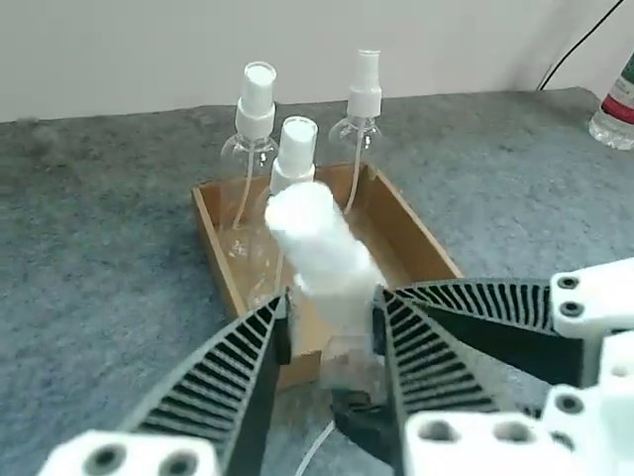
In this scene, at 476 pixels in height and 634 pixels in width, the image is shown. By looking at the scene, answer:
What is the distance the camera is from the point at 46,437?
226 millimetres

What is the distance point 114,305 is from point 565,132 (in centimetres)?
55.8

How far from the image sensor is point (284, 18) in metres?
0.439

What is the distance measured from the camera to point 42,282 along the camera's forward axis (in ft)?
0.956

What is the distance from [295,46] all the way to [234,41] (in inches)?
2.55

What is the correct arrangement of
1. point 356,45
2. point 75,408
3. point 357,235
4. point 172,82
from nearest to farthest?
point 75,408 < point 357,235 < point 172,82 < point 356,45

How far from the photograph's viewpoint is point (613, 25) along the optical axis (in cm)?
61.8

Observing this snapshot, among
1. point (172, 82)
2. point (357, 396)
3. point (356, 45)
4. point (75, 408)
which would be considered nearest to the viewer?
point (357, 396)

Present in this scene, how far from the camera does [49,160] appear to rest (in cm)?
37.8

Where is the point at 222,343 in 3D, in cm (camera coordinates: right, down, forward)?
(-2.2, 2.5, 10.5)

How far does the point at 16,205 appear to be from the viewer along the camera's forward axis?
0.336 meters

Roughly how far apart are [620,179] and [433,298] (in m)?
0.483

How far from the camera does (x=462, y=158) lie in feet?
1.597

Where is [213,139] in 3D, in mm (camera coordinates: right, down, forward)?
(-100, -96, 437)

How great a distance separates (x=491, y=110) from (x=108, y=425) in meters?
0.549

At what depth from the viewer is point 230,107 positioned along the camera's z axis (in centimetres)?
48.2

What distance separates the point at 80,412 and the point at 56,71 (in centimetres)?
30.2

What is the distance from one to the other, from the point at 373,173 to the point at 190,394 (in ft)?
0.956

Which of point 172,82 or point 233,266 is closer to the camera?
point 233,266

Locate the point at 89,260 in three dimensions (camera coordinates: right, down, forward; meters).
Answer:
(-0.156, 0.016, 0.310)

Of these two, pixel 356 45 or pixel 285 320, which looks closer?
pixel 285 320

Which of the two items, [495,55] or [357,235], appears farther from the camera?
[495,55]

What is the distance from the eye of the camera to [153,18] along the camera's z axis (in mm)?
394
